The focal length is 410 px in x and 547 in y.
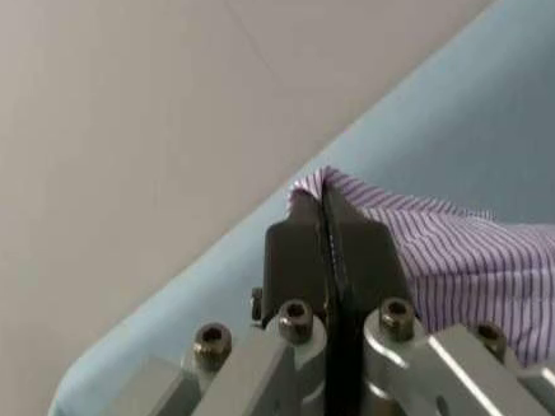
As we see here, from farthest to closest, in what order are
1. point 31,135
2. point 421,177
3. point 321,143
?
point 31,135
point 321,143
point 421,177

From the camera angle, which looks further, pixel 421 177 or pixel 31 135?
pixel 31 135

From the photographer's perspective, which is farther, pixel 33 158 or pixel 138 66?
pixel 33 158

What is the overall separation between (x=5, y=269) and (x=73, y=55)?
789 mm

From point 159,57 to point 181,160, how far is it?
0.523 feet

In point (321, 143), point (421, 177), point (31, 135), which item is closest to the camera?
point (421, 177)

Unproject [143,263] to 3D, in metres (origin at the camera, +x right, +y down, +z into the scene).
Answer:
(-0.334, 0.105, 1.028)

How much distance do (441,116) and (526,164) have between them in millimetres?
101

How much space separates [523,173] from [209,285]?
56.4 centimetres

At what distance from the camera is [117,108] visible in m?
0.832

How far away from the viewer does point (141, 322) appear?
3.313 ft

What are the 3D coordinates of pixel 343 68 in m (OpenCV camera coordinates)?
(0.099, -0.158, 0.623)

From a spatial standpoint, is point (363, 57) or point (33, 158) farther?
point (33, 158)

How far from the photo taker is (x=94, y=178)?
0.953 metres

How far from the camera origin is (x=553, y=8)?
1.388ft

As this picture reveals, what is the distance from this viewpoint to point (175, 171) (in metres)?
0.850

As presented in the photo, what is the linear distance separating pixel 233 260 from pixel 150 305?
1.119ft

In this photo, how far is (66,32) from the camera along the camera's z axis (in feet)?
2.593

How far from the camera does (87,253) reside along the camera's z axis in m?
1.104

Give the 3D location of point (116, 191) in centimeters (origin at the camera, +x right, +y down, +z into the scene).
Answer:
(-36.8, -2.8, 94.7)

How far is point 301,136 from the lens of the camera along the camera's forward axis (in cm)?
70.3

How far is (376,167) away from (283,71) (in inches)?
8.04

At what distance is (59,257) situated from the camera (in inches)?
45.87
